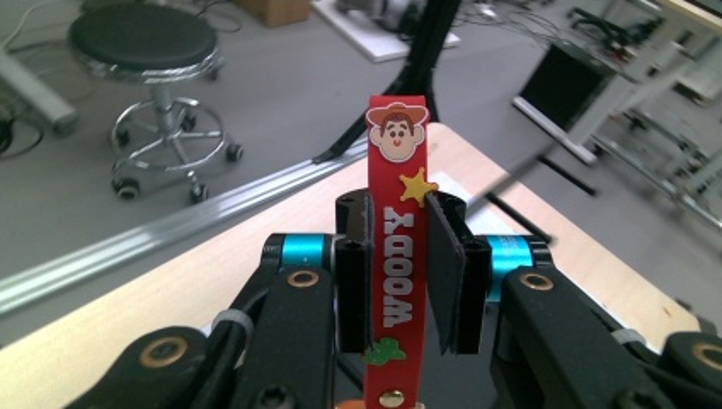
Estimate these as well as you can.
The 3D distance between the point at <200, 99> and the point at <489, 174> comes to 1.2 m.
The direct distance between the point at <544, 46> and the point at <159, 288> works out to 3.0 m.
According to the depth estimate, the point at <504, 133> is 1.8 m from the camera.
